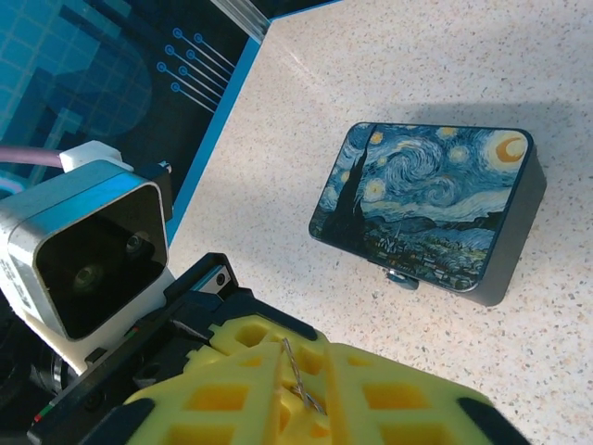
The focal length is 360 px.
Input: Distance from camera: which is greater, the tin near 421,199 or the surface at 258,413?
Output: The tin near 421,199.
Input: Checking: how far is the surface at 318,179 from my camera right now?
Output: Approx. 49.4 centimetres.
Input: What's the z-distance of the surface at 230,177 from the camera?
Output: Approx. 64.0 centimetres.
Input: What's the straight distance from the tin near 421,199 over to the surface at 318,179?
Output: Approx. 21.4 centimetres.
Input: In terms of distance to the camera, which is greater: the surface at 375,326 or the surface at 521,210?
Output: The surface at 375,326.
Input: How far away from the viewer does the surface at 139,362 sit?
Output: Approx. 12.9 centimetres.
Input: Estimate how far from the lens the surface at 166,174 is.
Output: Approx. 12.4 centimetres.
